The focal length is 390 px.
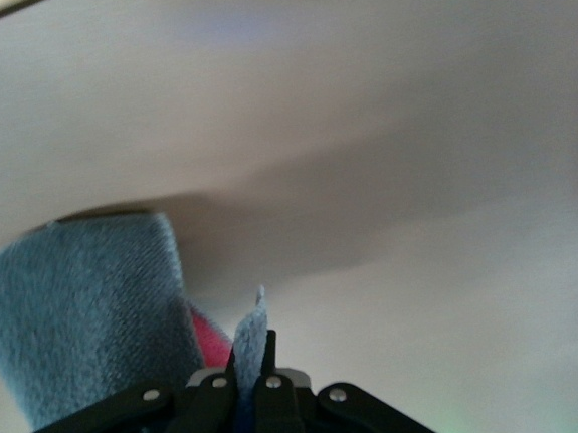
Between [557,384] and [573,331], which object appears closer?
[573,331]

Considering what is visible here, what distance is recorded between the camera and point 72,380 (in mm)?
161

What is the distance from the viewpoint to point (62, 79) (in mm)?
161

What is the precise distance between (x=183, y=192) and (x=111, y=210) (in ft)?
0.13

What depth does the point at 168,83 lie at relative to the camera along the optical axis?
16.7 cm

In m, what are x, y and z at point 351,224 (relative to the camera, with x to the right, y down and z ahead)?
(0.035, 0.005, 0.221)

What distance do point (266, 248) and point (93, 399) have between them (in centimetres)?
11.0

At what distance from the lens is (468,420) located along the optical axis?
365 mm

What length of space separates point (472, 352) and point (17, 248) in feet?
1.03

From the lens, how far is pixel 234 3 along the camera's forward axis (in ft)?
0.50

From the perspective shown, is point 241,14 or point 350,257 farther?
point 350,257

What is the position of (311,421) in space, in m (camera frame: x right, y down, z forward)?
(0.006, 0.057, 0.108)

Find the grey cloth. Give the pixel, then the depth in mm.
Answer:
(91,311), 169 mm

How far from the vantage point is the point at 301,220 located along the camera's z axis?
0.21 meters

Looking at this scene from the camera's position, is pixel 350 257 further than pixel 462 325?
No

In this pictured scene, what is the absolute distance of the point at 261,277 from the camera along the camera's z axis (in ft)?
0.77

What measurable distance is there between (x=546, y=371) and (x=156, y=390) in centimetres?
34.9

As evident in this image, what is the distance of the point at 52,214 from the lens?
195mm
